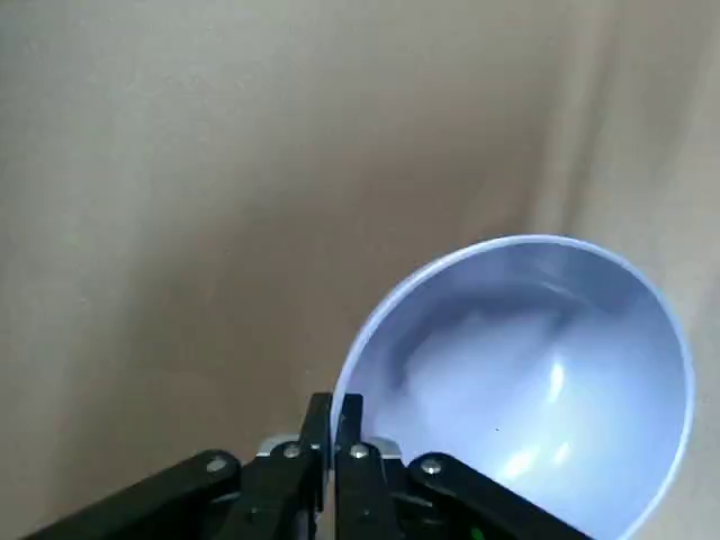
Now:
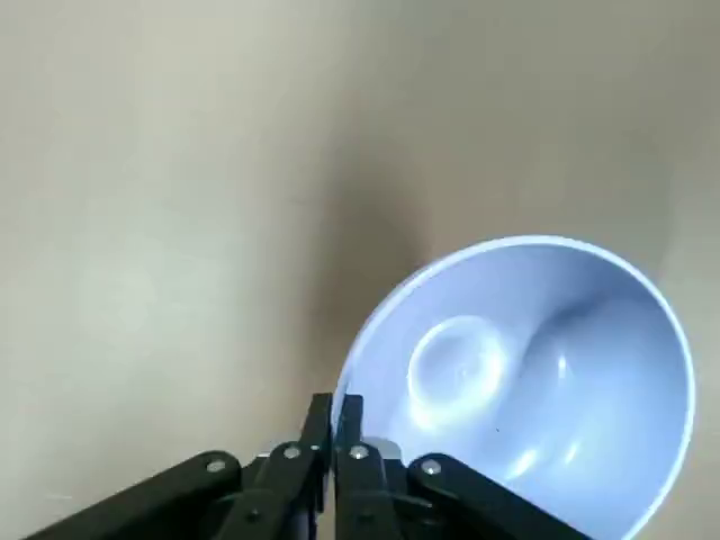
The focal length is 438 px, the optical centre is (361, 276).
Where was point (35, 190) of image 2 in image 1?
out of view
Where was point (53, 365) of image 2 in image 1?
out of view
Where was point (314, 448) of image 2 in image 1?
on the gripper
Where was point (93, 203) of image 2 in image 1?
out of view
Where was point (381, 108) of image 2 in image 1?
out of view
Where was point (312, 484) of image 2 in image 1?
on the gripper
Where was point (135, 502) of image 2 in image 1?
on the gripper
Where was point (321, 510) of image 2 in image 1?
on the gripper
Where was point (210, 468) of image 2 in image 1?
on the gripper
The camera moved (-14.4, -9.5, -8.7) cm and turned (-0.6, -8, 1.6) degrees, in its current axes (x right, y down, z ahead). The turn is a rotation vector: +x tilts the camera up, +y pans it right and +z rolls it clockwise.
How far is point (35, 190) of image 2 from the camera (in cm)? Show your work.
In image 1: out of view, so can't triangulate
Depth by eye ≈ 25.3 cm
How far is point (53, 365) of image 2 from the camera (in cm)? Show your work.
In image 1: out of view, so can't triangulate
Depth by eye ≈ 26.9 cm
